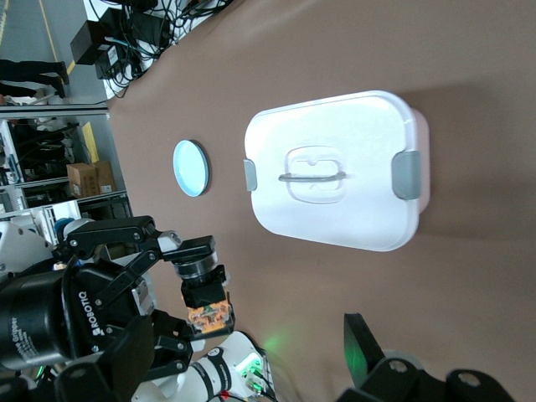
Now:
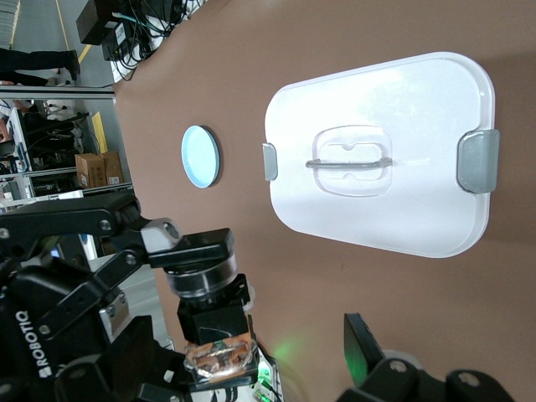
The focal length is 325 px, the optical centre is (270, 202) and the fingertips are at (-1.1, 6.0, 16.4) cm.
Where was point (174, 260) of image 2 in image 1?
[178, 256]
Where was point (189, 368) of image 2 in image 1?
[189, 323]
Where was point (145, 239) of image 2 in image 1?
[160, 244]
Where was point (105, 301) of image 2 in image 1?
[134, 284]
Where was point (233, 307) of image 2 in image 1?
[215, 284]
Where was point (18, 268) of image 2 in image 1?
[80, 264]
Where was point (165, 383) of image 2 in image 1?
[174, 336]
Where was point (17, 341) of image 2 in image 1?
[79, 311]
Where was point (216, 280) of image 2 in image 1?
[204, 267]
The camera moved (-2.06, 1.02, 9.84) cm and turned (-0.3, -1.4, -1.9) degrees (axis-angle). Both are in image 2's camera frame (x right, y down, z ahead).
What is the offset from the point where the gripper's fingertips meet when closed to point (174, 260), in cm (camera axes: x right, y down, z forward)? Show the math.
Match in image 1: (178, 256)
Lens distortion: small
Without the rotation = (178, 256) rotated by (0.3, 1.4, 1.9) degrees = (185, 251)
Shift in x = 185 − 174 = 11 px
Pixels from centre = 185 − 270 = -85 px
Depth = (focal length × move right − pixels from centre × move ahead) / shift = (325 × (-2.06) − (-85) × 9.84) / 11 = (-669.5 − (-836.4)) / 11 = 166.9 / 11 = 15.2 cm
Right of the camera = (x − centre x) × depth / focal length = (174 − 270) × 15.2 / 325 = -4.5 cm
Down from the camera = (y − centre y) × depth / focal length = (260 − 202) × 15.2 / 325 = 2.7 cm
Offset = (right, down, depth) − fingertips = (-4.5, 2.7, 15.2) − (-1.1, 6.0, 16.4) = (-3.4, -3.3, -1.2) cm
Would the fingertips close on that exact spot? no
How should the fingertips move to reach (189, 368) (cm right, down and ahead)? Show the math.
Match in image 1: (189, 323)
Lens distortion: small
Without the rotation = (189, 323) rotated by (0.3, 1.4, 1.9) degrees = (194, 318)
Shift in y = 318 − 368 = -50 px
Pixels from centre = 318 − 202 = 116 px
Depth = (focal length × move down − pixels from centre × move ahead) / shift = (325 × 1.02 − 116 × 9.84) / (-50) = (331.5 − 1141.44) / (-50) = -809.94 / (-50) = 16.2 cm
Right of the camera = (x − centre x) × depth / focal length = (189 − 270) × 16.2 / 325 = -4.0 cm
Down from the camera = (y − centre y) × depth / focal length = (368 − 202) × 16.2 / 325 = 8.3 cm
Offset = (right, down, depth) − fingertips = (-4.0, 8.3, 16.2) − (-1.1, 6.0, 16.4) = (-2.9, 2.3, -0.2) cm
Would the fingertips close on that exact spot? no
